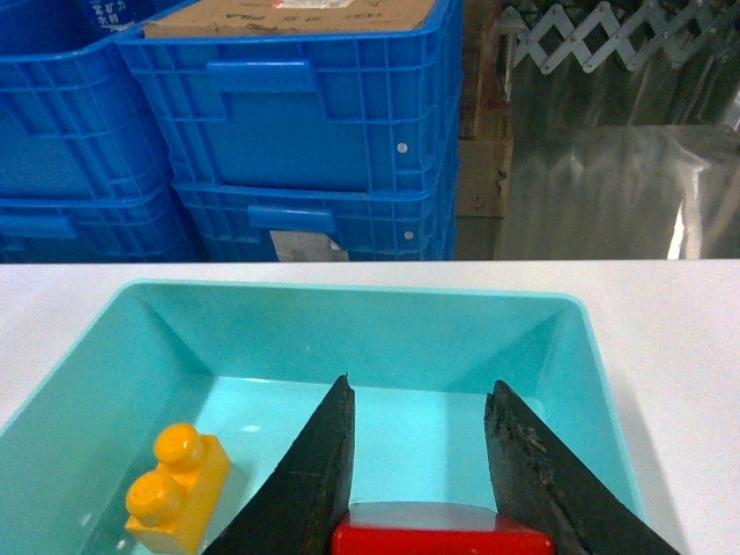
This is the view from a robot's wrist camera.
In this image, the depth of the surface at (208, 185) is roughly 53.1 centimetres.
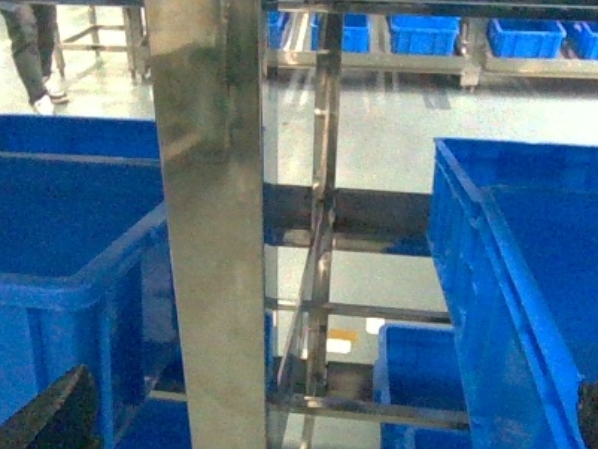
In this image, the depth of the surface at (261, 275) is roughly 23.3 centimetres.
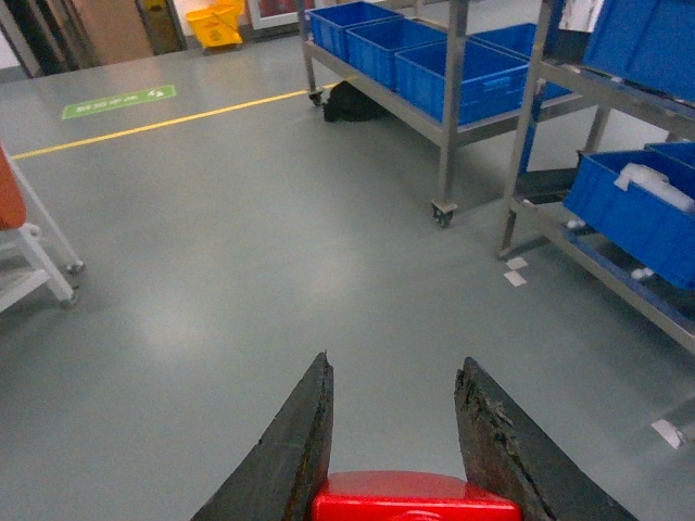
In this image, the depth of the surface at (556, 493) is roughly 6.3 centimetres.
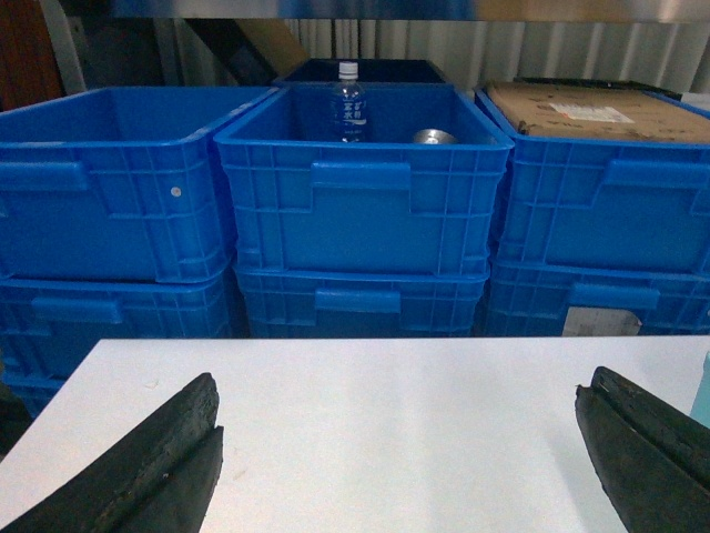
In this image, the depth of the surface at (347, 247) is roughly 51.8 centimetres.
